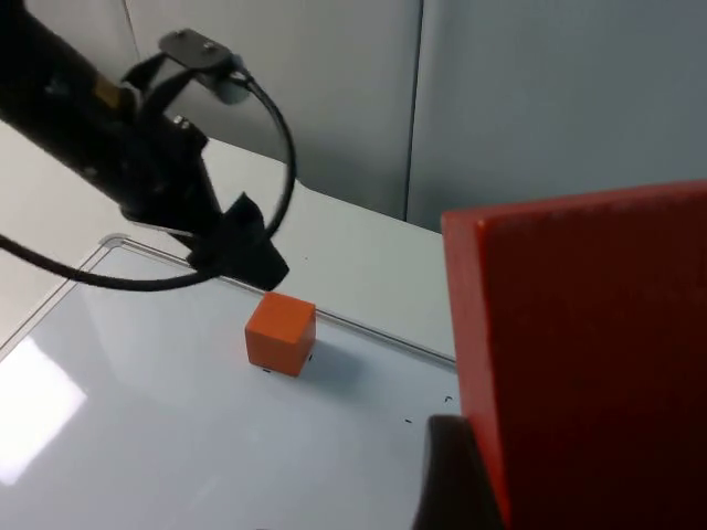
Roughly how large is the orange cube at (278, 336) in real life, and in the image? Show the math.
Real size ≈ 7.1 cm
Opposite edges: (269, 370), (291, 297)
Size in pixels = √((291 − 269)² + (370 − 297)²) = 76 px
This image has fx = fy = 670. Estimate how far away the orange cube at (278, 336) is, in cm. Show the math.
Depth = focal length × real size ÷ size in pixels = 670 × 7.1 ÷ 76 = 62.6 cm
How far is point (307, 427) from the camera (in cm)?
58.1
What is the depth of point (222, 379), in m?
0.615
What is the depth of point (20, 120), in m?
0.351
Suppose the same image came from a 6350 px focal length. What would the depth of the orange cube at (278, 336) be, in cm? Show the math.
Depth = focal length × real size ÷ size in pixels = 6350 × 7.1 ÷ 76 = 593.2 cm
